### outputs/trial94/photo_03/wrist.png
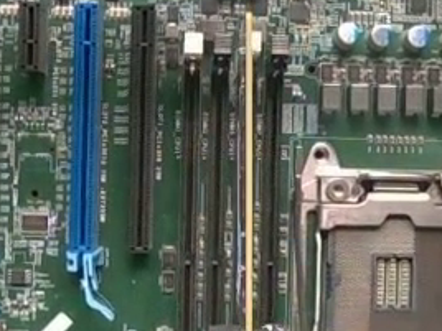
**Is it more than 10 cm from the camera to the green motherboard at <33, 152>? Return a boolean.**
true

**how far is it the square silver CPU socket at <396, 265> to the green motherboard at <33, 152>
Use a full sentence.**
The estimated distance from the green motherboard at <33, 152> to the square silver CPU socket at <396, 265> is 14.3 cm.

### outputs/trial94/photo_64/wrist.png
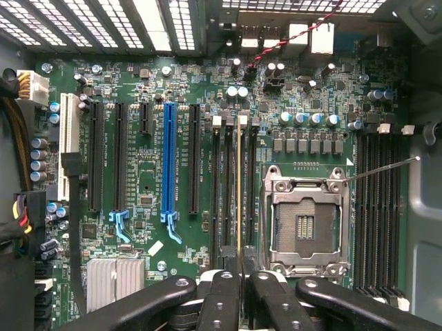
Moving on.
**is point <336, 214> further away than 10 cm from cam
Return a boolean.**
true

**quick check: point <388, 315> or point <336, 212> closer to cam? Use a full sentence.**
Between point <388, 315> and point <336, 212>, the one closer to the camera is point <388, 315>.

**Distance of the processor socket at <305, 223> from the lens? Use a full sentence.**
The processor socket at <305, 223> appears at a camera distance of 23.2 cm.

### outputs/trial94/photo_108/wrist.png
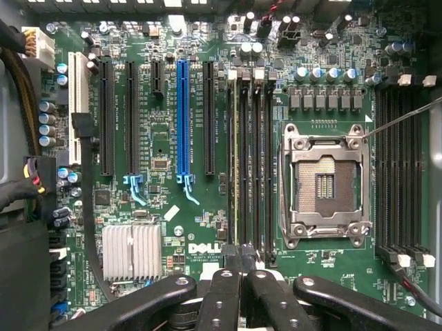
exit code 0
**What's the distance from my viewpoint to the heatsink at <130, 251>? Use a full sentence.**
In this image, the depth of the heatsink at <130, 251> is roughly 21.4 cm.

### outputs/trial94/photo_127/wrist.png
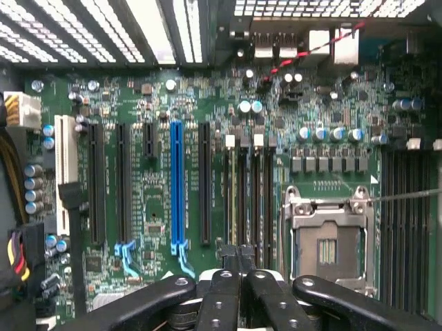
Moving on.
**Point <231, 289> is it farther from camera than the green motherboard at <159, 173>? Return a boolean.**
false

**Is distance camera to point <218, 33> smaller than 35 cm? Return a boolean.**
true

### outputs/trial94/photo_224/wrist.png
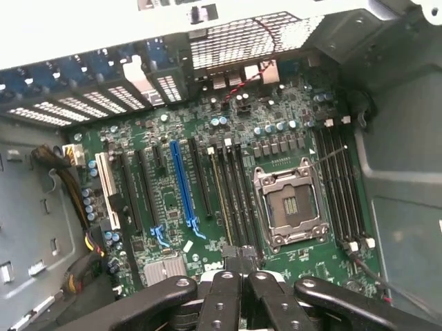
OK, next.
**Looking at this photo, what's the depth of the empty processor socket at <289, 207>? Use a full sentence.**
The empty processor socket at <289, 207> appears at a camera distance of 31.7 cm.

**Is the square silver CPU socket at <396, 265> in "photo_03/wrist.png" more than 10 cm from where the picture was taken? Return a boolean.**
true

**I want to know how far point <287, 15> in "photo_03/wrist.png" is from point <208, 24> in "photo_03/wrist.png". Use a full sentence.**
Measured in 3D, the distance from point <287, 15> in "photo_03/wrist.png" to point <208, 24> in "photo_03/wrist.png" is 3.1 cm.

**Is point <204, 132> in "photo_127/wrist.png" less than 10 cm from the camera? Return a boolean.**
false

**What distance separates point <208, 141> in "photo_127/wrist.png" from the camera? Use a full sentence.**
In camera coordinates, point <208, 141> in "photo_127/wrist.png" has a depth of 20.3 cm.

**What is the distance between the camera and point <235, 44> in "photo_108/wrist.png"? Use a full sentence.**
From where the picture was taken, point <235, 44> in "photo_108/wrist.png" is about 22.3 cm away.

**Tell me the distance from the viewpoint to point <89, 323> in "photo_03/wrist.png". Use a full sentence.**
Seen from the camera, point <89, 323> in "photo_03/wrist.png" lies at a depth of 24.4 cm.

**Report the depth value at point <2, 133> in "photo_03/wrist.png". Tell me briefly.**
Point <2, 133> in "photo_03/wrist.png" is at a depth of 24.1 cm.

